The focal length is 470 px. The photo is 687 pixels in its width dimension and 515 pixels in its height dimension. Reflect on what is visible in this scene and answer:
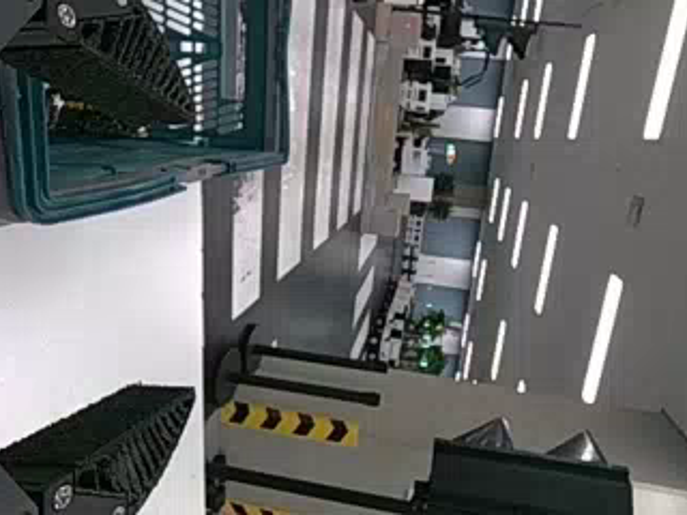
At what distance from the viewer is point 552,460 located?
166.9cm

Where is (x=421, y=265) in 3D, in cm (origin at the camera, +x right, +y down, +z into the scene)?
(222.3, 21.4, 1307.9)

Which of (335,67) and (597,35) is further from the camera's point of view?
(597,35)

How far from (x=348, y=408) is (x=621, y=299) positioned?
254.6cm

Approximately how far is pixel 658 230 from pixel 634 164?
83.1 cm

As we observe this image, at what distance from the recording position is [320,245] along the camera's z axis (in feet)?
14.805

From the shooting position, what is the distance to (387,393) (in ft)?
9.693

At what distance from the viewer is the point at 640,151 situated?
12.301ft

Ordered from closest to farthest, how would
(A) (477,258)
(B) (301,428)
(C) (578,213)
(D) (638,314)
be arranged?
(B) (301,428), (D) (638,314), (C) (578,213), (A) (477,258)

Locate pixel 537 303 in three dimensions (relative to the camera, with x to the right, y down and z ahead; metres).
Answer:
(2.726, 0.650, 6.389)

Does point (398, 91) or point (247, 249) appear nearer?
point (247, 249)

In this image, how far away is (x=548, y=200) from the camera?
6684 millimetres

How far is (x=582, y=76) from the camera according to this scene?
5.574 metres

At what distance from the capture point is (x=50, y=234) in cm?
39.7

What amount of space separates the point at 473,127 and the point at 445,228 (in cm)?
275.8

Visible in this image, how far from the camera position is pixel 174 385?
63.0cm

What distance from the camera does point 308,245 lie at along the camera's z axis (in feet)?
13.276

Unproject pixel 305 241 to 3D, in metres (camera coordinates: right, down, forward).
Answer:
(-0.312, -0.136, 3.974)

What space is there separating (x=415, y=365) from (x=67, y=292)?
10431mm

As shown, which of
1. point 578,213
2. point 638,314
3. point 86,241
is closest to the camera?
point 86,241

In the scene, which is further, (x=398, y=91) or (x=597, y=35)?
(x=398, y=91)

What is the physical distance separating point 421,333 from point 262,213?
8.370m

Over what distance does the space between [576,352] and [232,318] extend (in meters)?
3.644
